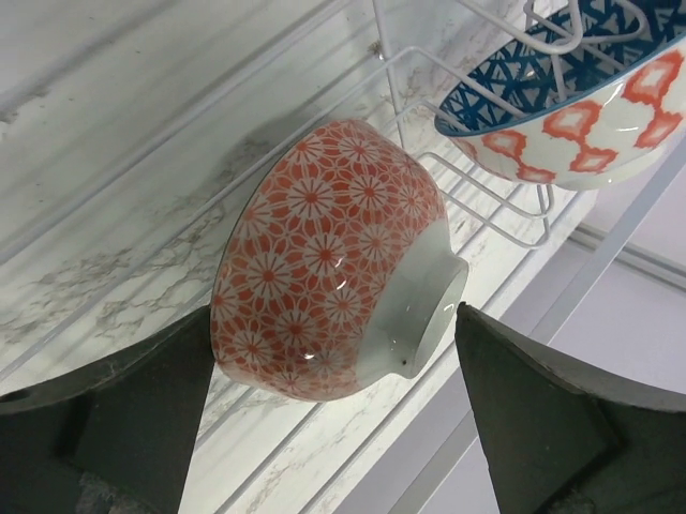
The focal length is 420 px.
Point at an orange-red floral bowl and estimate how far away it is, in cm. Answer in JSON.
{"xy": [327, 262], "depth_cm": 11.8}
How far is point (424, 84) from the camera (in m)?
0.231
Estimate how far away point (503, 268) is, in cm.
49.0
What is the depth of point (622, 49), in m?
0.196
